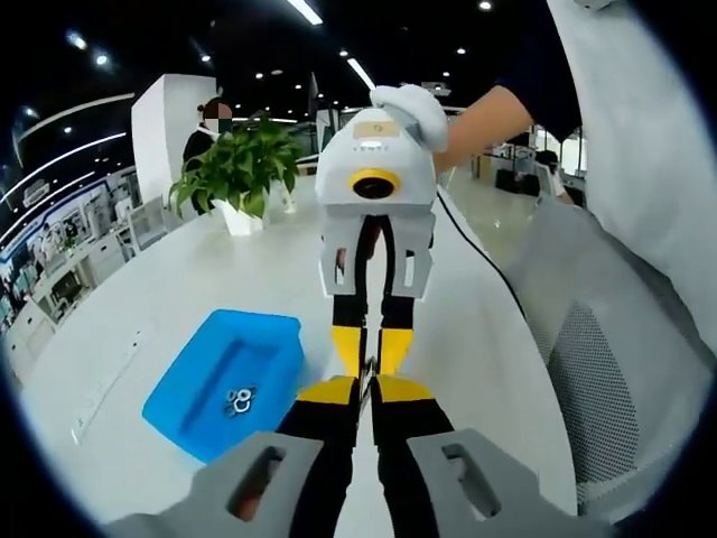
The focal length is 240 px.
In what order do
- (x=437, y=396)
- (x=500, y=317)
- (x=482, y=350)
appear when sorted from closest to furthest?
(x=437, y=396) < (x=482, y=350) < (x=500, y=317)

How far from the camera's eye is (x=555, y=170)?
4.924 ft

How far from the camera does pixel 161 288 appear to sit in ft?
1.295

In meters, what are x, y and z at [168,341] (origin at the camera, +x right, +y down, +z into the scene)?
(-0.299, 0.110, 0.259)

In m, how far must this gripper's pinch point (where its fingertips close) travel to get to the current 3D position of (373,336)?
0.158

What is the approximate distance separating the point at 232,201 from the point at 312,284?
31.6 centimetres

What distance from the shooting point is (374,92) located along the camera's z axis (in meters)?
0.118

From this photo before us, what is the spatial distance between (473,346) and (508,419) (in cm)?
9.9

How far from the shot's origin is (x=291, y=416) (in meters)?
0.068

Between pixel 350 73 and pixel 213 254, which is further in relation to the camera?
pixel 350 73

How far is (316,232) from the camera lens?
583 mm

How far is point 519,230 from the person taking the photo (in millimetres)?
2652

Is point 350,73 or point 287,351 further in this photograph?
point 350,73

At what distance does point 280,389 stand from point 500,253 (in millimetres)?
2509

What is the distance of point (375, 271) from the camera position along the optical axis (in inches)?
15.68

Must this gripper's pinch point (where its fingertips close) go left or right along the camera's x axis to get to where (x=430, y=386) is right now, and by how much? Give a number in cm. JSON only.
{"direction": "right", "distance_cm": 6.3}

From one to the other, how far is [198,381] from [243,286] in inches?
8.48

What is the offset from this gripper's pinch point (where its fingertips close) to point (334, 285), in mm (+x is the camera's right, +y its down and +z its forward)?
(-23, -48, 47)

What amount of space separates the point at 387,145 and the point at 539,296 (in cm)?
31.5

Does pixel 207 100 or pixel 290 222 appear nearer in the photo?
pixel 290 222

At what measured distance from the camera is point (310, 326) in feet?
0.961

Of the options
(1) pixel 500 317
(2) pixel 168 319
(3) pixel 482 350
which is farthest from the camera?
(2) pixel 168 319

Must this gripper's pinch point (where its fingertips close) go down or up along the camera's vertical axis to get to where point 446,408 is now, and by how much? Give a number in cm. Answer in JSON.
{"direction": "down", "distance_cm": 6.9}

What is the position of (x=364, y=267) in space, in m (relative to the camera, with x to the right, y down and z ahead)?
(0.001, -0.002, 0.171)

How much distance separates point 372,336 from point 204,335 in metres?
0.200

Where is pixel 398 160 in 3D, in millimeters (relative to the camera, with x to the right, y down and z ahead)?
(18, -55, 110)

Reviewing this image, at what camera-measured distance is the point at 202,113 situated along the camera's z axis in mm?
974
